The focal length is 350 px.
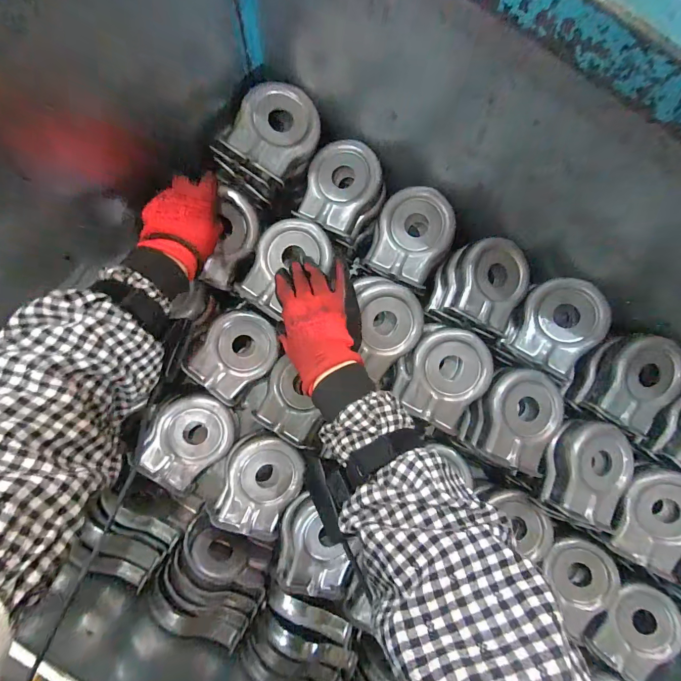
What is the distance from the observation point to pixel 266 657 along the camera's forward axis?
41.6 cm

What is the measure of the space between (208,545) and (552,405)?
480 mm

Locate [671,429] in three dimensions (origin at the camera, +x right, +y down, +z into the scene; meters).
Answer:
(0.431, 0.115, 0.446)

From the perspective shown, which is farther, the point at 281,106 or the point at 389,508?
the point at 281,106

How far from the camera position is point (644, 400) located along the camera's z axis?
0.434 m

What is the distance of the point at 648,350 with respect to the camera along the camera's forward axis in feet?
1.397

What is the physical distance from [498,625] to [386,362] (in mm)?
281

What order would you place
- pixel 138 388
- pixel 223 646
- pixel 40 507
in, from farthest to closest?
1. pixel 223 646
2. pixel 138 388
3. pixel 40 507

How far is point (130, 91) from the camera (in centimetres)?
33.1

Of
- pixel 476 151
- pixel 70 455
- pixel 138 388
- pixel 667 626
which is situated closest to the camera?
pixel 70 455

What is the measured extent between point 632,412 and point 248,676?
1.844ft

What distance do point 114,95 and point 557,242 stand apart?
528 mm

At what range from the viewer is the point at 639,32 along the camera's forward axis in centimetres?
19.5

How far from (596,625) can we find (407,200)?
0.633 m

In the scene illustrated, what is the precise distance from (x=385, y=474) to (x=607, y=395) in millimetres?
347

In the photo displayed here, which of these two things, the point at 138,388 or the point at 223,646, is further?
the point at 223,646

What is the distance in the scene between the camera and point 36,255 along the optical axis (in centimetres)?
33.2

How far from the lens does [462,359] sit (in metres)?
0.439

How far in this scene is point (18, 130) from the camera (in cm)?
26.3

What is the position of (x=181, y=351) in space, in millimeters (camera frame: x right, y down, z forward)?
(-233, 15, 511)

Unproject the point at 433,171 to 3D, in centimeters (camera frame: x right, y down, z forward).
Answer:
(11.9, -21.6, 43.5)

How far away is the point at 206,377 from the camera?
46.7cm

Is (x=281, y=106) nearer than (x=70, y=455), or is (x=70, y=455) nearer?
(x=70, y=455)
